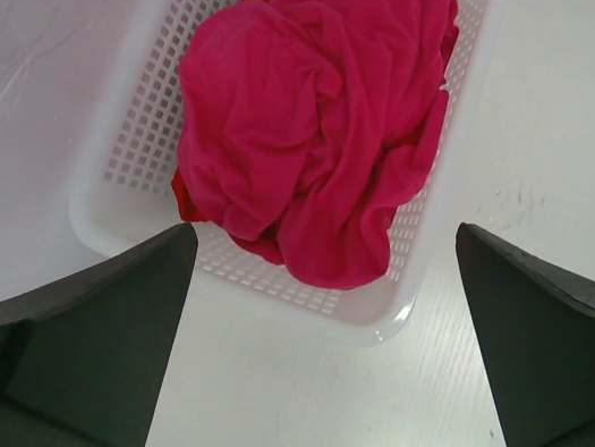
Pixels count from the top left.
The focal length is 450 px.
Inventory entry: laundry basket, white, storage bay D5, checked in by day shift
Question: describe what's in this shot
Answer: A crumpled pinkish-red cloth sits in a white perforated basket on a pale surface, with two dark gripper fingers reaching in from the left and right edges.

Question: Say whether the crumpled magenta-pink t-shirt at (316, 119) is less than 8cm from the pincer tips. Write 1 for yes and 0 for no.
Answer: 0

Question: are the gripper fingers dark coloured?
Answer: Yes, both fingers are dark grey to black.

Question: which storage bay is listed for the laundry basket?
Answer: The laundry basket is listed in storage bay D5.

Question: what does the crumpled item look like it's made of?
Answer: It looks like soft fabric.

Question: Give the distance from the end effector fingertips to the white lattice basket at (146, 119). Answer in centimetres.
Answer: That's about 27.4cm.

